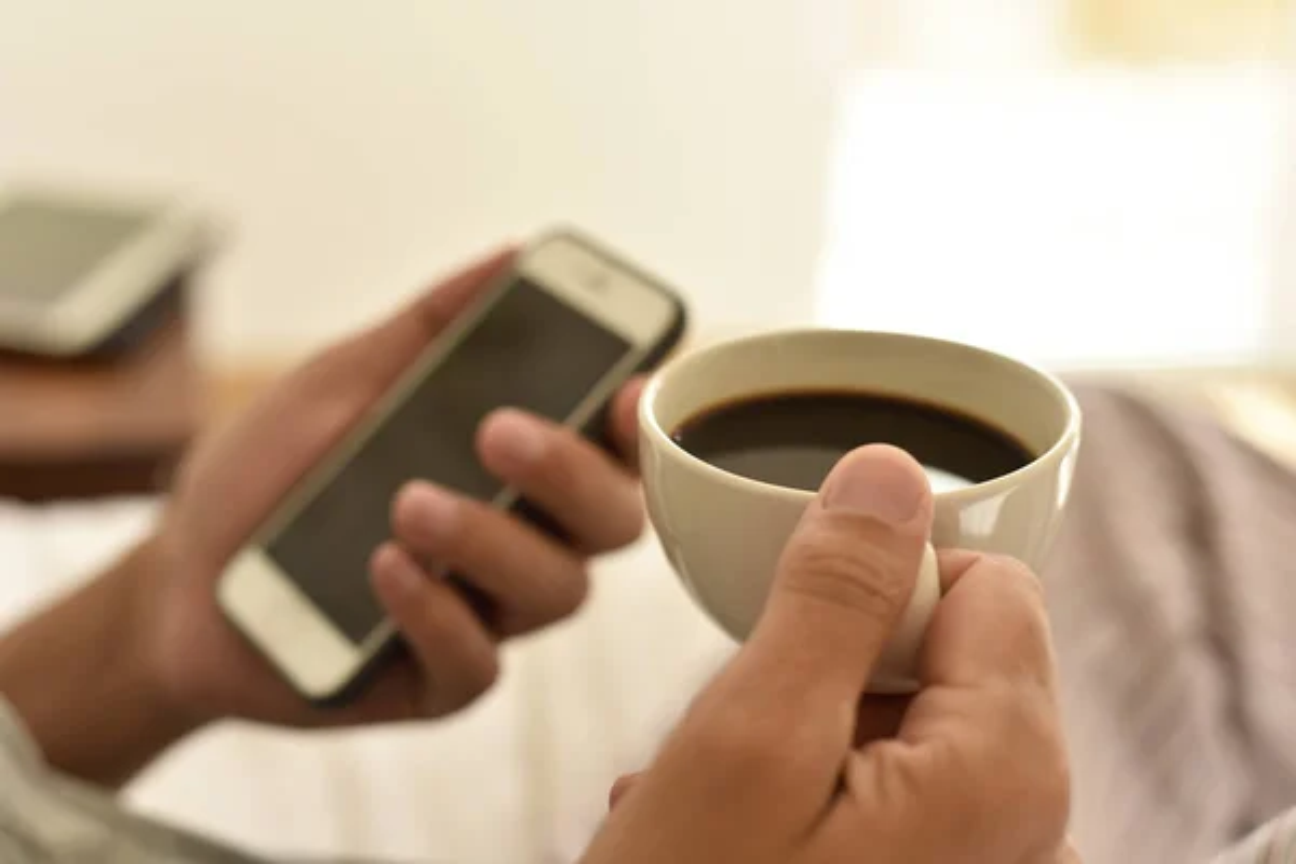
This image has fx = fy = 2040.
**Question:** How far away from the viewer does the spot at pixel (968, 703) sit? Tell me briefly.
**Answer:** Around 363 mm.

**Question:** Who's closer to the camera, the cup rim near (808, 331) or the black phone screen near (443, 439)? Answer in a sentence.
**Answer:** It looks like the cup rim is nearer.

**Question:** What's the straight distance from the cup rim near (808, 331) over to the white ceramic cup near (765, 517)? Answer in a sentence.
**Answer:** I'd say 56 mm.

**Question:** how far the black phone screen near (443, 439) from the spot at pixel (856, 515)
Tell me briefly.
**Answer:** Straight line: 202 mm.

